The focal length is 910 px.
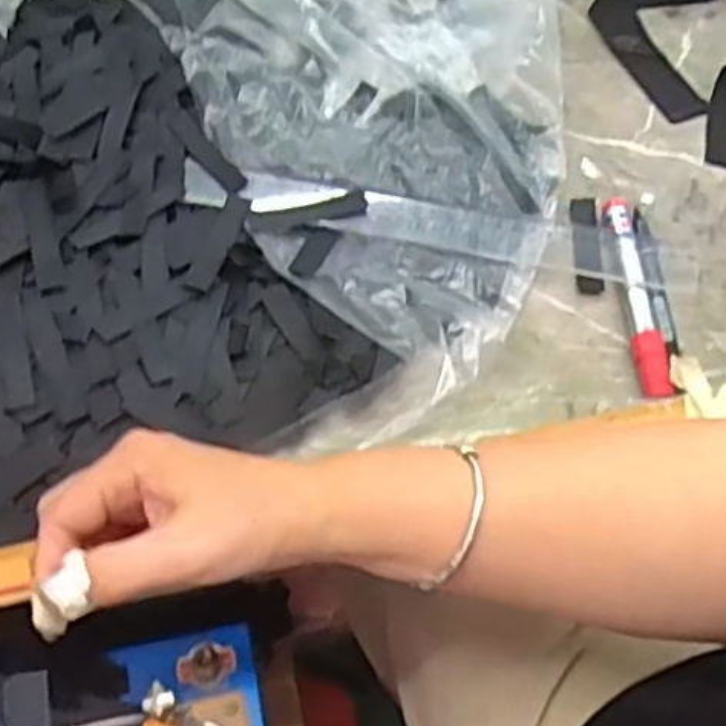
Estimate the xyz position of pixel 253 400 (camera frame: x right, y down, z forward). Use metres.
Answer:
(-0.058, 0.020, 0.480)

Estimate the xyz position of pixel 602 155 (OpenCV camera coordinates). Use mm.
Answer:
(155, -135, 590)

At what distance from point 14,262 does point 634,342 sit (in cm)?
34.6

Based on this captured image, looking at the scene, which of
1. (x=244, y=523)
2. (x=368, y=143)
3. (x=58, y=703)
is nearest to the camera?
(x=244, y=523)

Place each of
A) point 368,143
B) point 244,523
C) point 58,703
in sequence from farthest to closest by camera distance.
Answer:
1. point 368,143
2. point 58,703
3. point 244,523

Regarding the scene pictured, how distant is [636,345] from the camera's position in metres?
0.497

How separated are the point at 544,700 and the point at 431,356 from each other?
194 millimetres

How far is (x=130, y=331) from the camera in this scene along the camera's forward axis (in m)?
0.490

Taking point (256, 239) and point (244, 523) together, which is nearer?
point (244, 523)

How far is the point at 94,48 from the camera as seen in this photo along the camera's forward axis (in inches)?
22.80

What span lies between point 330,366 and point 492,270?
11.0cm

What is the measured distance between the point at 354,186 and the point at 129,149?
0.455ft

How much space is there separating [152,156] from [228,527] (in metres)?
0.275

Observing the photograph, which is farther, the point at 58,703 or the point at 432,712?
the point at 432,712

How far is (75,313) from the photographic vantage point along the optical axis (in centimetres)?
49.3

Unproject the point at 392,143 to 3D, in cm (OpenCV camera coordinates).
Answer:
(1.9, -13.9, 57.3)

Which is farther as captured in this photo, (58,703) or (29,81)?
(29,81)

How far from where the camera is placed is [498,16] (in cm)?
63.7

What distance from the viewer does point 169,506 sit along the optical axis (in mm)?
359

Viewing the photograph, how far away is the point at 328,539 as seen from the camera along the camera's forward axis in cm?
37.6

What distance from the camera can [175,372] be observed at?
1.587 feet

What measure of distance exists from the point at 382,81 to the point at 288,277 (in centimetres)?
17.2

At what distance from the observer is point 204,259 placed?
513 mm
